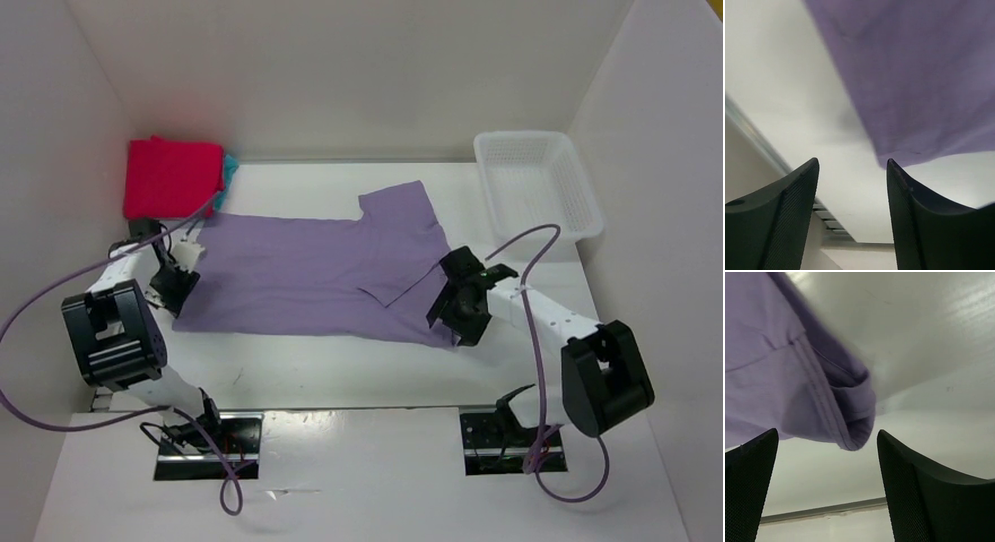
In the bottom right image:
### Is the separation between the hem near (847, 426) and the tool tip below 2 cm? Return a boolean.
false

